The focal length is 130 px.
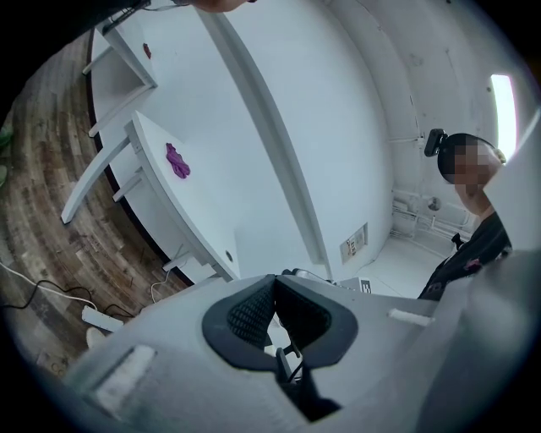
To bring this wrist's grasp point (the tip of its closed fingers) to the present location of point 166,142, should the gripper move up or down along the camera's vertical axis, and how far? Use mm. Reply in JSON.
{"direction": "up", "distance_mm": 381}

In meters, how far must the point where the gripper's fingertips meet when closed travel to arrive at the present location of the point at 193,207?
0.51

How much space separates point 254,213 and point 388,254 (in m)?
2.22

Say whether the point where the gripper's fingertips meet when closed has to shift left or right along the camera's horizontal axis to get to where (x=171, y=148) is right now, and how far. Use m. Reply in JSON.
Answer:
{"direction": "left", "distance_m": 0.465}

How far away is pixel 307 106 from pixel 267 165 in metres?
0.59

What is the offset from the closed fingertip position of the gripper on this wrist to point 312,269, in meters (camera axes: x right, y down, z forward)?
(0.469, 0.673, 1.403)

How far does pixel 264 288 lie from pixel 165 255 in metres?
1.29

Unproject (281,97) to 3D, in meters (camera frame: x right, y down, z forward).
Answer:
(0.046, -0.848, 0.756)

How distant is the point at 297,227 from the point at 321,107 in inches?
44.37

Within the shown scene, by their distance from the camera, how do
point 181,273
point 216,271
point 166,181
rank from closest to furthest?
point 166,181 < point 216,271 < point 181,273

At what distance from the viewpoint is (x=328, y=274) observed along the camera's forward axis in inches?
60.89

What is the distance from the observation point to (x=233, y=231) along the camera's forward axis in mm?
1027

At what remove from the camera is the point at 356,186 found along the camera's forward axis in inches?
48.19

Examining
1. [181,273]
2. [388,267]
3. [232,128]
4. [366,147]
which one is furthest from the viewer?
[388,267]

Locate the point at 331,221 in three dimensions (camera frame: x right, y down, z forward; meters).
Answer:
(0.568, 0.096, 1.211)

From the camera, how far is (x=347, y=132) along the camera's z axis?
40.59 inches

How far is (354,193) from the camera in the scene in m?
1.24

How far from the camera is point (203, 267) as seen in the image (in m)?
1.05

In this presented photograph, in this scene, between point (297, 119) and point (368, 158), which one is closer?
point (297, 119)

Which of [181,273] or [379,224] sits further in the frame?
[379,224]

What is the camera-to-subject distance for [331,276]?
1.47 meters

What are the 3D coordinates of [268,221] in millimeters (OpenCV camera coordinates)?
(-57, 79, 1138)

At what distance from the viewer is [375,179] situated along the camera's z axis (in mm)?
1323

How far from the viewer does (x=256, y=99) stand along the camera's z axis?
819 millimetres

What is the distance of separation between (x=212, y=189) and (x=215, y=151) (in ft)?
0.94

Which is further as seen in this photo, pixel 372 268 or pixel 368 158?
pixel 372 268

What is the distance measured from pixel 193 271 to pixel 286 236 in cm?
97.0
